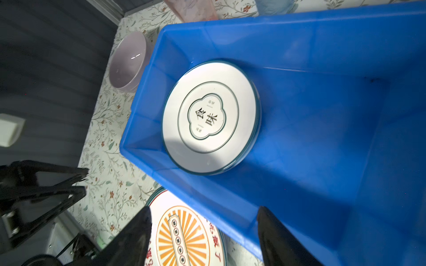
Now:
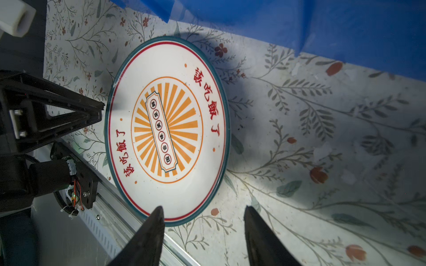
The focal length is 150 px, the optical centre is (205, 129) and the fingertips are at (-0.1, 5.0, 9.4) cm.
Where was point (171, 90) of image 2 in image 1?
[187, 216]
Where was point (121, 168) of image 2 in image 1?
out of view
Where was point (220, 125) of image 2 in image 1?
[220, 254]
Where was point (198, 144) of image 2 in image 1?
[206, 262]
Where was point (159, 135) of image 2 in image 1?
[178, 249]
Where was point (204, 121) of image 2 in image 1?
[210, 246]
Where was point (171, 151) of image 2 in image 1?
[188, 263]
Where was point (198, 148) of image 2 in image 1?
[207, 264]
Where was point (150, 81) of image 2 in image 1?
[172, 206]
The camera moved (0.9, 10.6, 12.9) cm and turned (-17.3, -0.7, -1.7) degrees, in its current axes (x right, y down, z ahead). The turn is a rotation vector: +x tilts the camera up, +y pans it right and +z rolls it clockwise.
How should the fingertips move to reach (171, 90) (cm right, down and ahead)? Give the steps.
In image 1: (187, 216)
Lens distortion: small, but non-square pixels can throw off triangulation
Depth by eye ≈ 18.0 cm
Right of the camera ≈ -4.1 cm
Down from the camera ≈ -4.5 cm
From the fingertips = (right, down, depth) - fingertips = (-4.1, -4.5, 18.0) - (-0.1, 5.0, 9.4) = (-4.0, -9.5, 8.6) cm
Between the fingers? no
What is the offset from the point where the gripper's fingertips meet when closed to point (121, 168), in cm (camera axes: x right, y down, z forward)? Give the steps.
In image 1: out of view, so can't triangulate
Depth by eye ≈ 21.3 cm
Right of the camera ≈ -12.0 cm
Down from the camera ≈ 5.2 cm
From the fingertips = (right, down, depth) - fingertips = (-12.0, 5.2, 21.3) - (-0.1, 5.0, 9.4) = (-11.9, 0.2, 11.9) cm
Between the fingers? no
